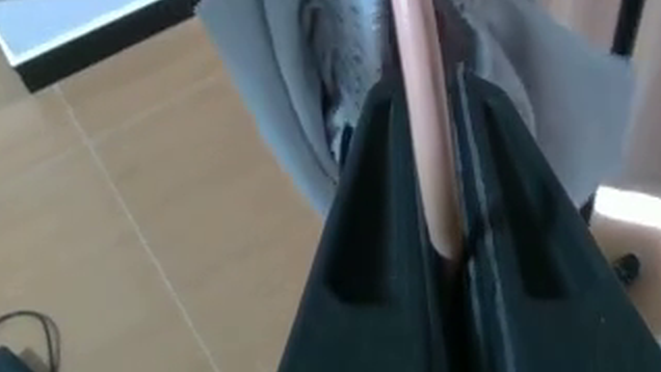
[INFO] real distance pixel column 65, row 219 to pixel column 117, row 148: 0.19 m
[INFO] real distance pixel column 17, row 235 to pixel column 82, row 229: 0.14 m
[INFO] real distance pixel column 250, row 210 to pixel column 215, row 173: 0.13 m
